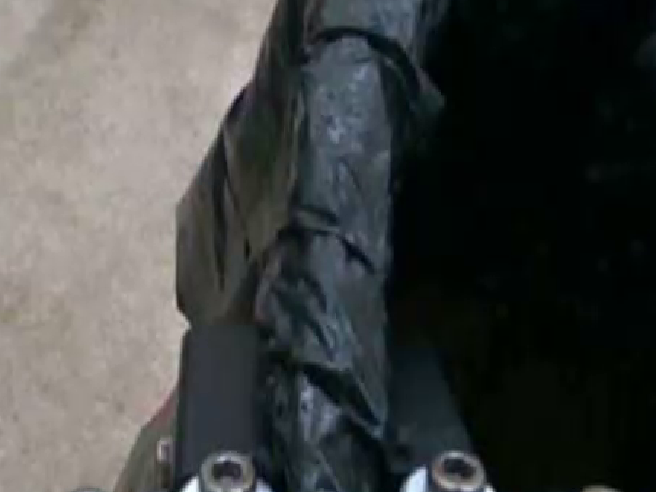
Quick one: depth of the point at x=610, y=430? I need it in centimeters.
23.9 centimeters, roughly.

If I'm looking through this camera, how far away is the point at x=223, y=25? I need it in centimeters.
78.1 centimeters from the camera.

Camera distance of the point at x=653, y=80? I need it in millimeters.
Somewhere near 188 millimeters.

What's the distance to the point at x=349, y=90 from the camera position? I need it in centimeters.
Maybe 10.7 centimeters.

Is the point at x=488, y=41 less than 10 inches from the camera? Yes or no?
yes

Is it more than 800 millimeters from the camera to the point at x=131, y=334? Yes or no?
no

